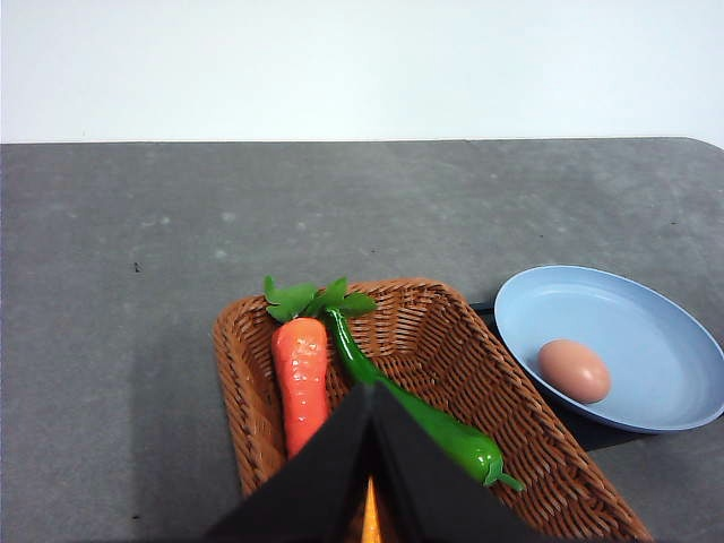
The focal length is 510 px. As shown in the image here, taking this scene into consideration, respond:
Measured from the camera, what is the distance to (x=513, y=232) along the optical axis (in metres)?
0.65

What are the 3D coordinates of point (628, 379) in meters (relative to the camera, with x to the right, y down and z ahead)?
(0.222, 0.096, 0.456)

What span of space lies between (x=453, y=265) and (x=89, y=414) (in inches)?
14.53

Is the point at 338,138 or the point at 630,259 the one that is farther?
the point at 338,138

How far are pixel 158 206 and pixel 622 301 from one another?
50.9cm

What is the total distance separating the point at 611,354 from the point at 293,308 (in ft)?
0.99

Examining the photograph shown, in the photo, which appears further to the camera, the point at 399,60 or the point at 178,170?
the point at 399,60

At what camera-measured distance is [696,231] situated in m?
0.73

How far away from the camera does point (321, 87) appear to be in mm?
739

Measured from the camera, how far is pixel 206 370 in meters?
0.40

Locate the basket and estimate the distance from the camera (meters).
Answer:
(430, 341), 0.423 meters

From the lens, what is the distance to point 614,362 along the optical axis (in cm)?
47.1

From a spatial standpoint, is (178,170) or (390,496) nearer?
(390,496)

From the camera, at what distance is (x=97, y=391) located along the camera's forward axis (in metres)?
0.37

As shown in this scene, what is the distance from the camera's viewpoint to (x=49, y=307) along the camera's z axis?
428mm

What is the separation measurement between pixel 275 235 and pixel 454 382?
27.1 cm

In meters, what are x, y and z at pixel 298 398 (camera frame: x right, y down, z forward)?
(-0.050, 0.082, 0.328)

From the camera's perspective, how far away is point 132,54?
2.056 ft
